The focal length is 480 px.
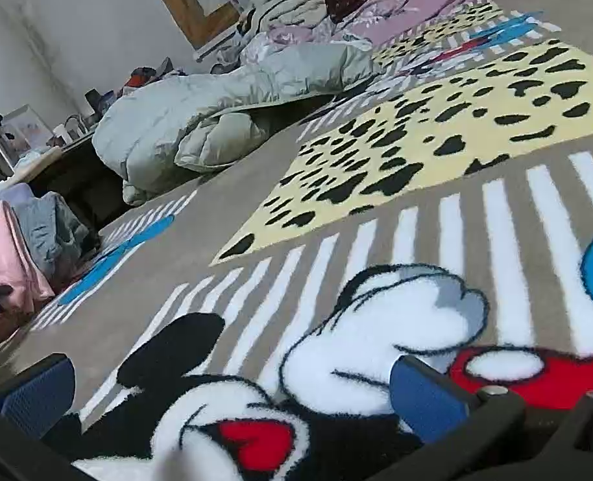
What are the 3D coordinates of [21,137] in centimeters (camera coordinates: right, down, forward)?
(-113.5, -43.9, 175.5)

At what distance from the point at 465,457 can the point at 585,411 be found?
0.031m

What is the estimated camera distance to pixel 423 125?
0.367m

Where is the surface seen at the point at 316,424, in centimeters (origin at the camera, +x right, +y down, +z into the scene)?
(0.8, 6.0, 15.0)

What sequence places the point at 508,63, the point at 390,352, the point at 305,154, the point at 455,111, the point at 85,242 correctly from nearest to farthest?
the point at 390,352
the point at 455,111
the point at 508,63
the point at 305,154
the point at 85,242

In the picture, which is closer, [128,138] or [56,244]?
[56,244]

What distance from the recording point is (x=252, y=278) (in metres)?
0.289

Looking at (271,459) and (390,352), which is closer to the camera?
(271,459)

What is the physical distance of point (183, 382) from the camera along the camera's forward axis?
0.217 m

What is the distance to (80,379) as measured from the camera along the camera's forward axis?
28.3 centimetres

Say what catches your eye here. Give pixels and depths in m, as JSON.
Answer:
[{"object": "carpet", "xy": [433, 210], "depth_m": 0.240}, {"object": "grey duvet", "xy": [226, 113], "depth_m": 0.710}]

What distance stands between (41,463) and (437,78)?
20.40 inches

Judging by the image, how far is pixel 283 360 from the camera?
0.632 ft

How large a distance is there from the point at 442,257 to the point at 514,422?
4.98 inches

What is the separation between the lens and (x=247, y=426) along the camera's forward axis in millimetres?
165

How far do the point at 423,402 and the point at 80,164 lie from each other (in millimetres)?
1549

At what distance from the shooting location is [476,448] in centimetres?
7.1

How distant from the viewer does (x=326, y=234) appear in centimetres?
28.7
